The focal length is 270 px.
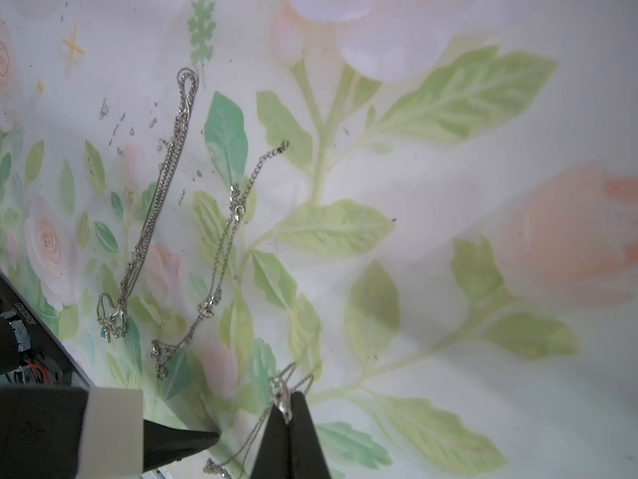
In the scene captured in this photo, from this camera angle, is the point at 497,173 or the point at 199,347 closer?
the point at 497,173

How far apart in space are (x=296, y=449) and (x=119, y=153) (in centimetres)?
22.8

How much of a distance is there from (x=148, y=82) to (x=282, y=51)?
10.5cm

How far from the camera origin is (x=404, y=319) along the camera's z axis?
0.131 metres

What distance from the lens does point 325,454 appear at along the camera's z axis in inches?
6.09

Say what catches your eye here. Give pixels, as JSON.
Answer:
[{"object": "long doubled necklace", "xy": [161, 194]}, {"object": "thinner necklace", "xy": [220, 257]}]

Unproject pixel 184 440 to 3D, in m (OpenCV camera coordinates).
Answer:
(-0.093, 0.129, 0.169)

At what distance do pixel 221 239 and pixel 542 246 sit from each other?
0.156 meters

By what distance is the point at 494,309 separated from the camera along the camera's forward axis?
118 millimetres

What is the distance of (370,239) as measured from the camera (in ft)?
0.436

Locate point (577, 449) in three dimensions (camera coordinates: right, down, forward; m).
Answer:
(0.099, 0.076, 0.113)

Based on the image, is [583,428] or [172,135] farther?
[172,135]

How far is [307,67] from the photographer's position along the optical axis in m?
0.136

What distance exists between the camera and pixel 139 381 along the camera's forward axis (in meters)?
0.218

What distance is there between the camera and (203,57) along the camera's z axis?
0.157m

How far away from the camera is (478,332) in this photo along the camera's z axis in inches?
4.77

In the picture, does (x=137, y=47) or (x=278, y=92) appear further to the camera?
(x=137, y=47)

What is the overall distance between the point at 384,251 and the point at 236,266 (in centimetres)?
9.0
